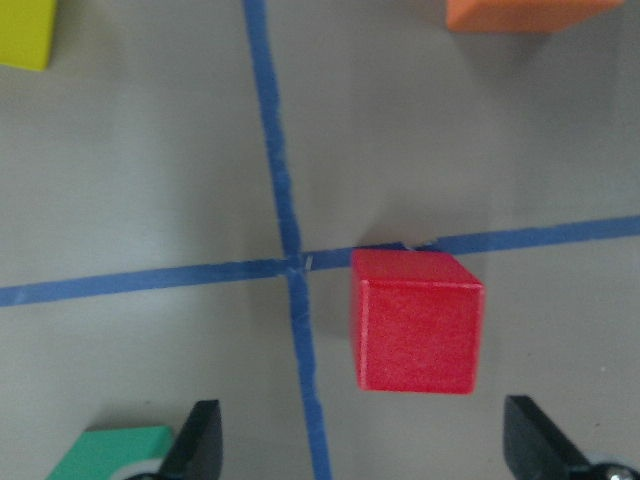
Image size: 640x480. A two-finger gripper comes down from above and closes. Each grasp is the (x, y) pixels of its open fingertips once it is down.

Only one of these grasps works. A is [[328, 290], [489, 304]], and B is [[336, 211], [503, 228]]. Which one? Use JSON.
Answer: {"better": "A", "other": "misses"}

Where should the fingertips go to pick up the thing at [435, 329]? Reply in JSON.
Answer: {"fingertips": [[333, 310], [484, 315]]}

